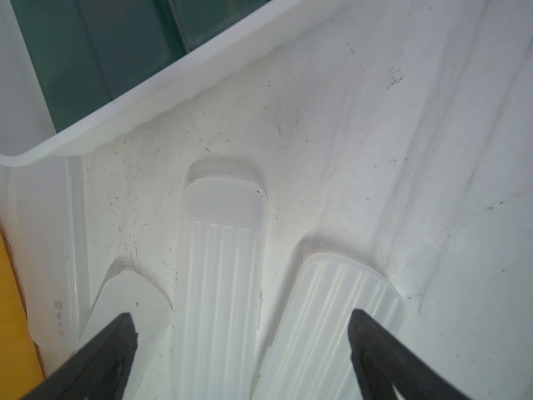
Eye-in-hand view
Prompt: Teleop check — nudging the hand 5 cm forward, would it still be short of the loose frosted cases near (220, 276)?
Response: Yep.

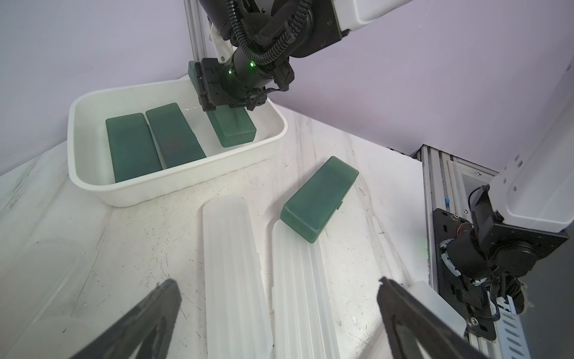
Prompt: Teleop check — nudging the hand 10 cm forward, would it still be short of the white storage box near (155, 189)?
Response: Yep.

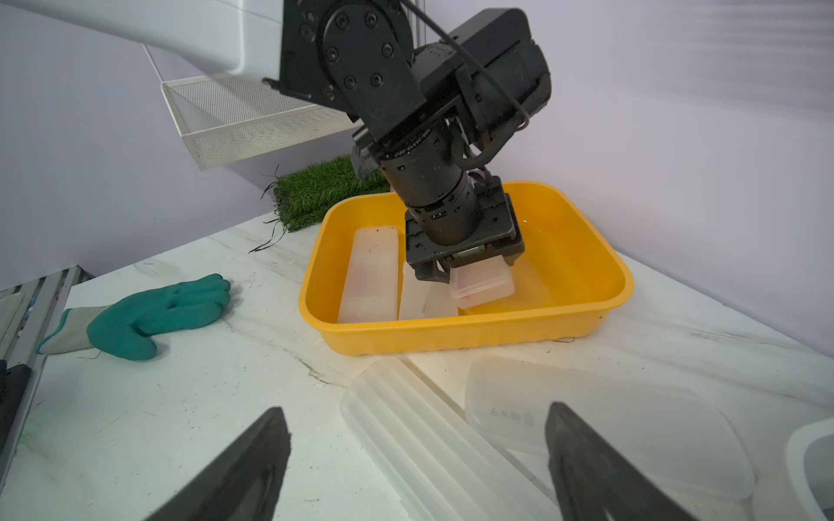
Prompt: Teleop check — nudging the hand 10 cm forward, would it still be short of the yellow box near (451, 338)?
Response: Yep.

